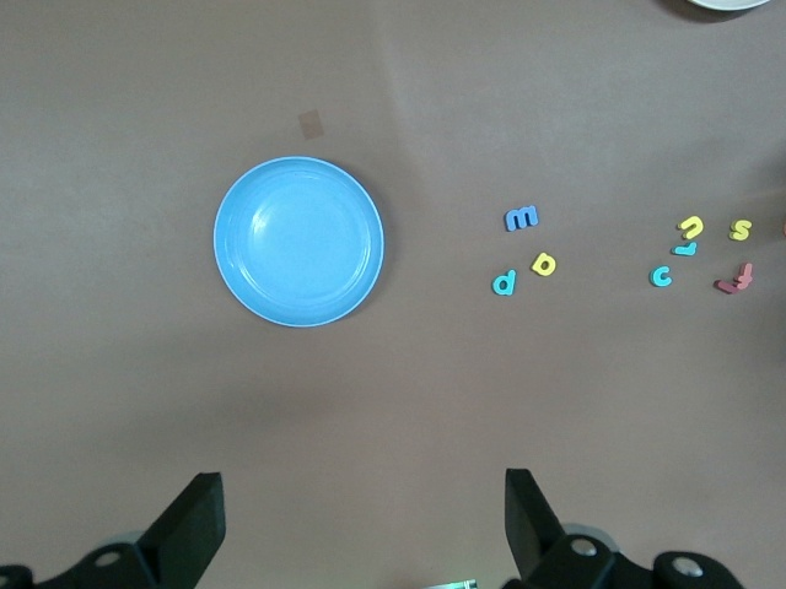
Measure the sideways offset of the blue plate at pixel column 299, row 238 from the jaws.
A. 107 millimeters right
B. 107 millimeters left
B
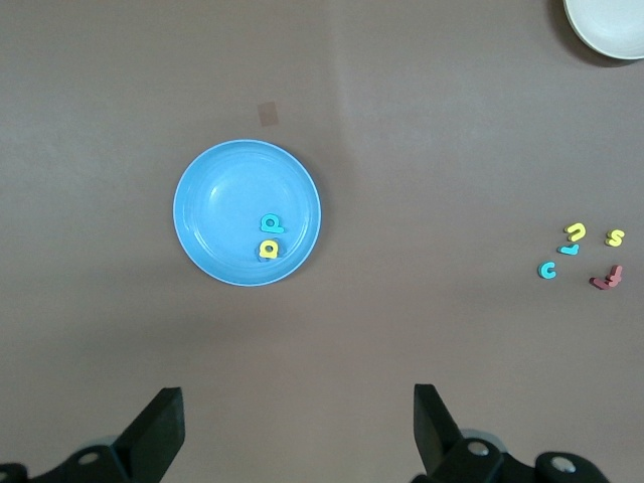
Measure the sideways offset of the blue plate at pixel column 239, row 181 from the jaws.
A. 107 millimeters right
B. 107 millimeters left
B
